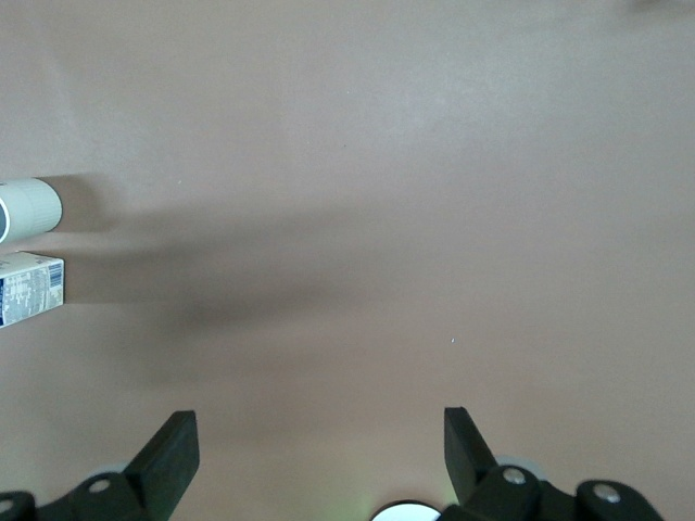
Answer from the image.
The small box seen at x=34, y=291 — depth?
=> 55.2 cm
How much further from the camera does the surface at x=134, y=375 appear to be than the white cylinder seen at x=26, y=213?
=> 13.0 cm
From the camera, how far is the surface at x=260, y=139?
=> 54.3 cm
